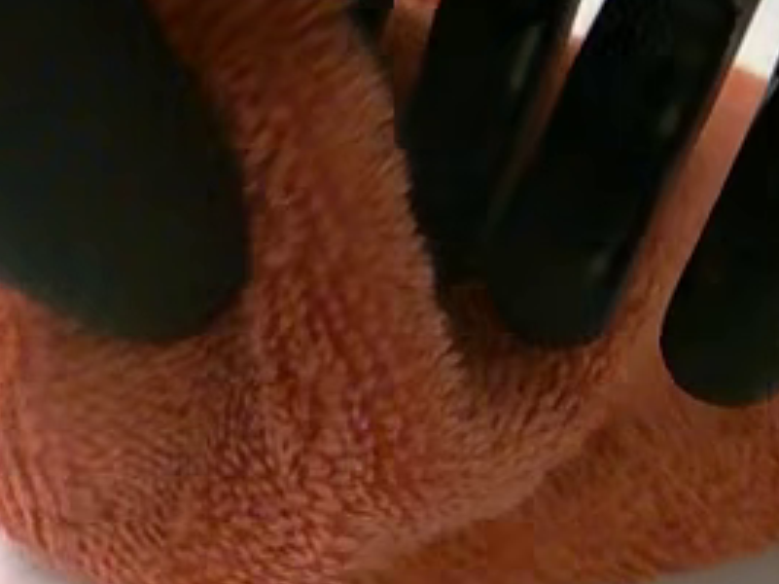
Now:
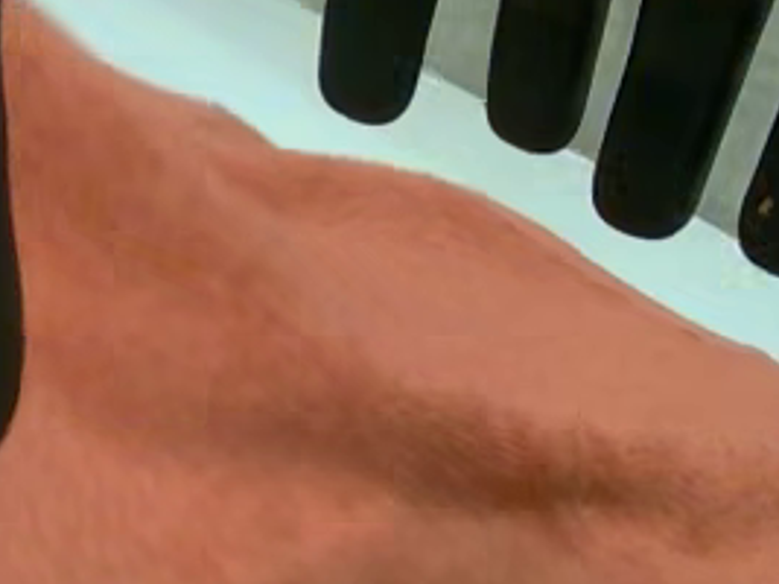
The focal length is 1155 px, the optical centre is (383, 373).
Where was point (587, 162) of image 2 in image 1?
out of view
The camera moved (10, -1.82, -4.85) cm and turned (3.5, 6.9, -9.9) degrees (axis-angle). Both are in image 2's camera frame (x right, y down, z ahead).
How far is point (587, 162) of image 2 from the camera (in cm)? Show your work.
In image 1: out of view, so can't triangulate
Depth by eye ≈ 70.0 cm
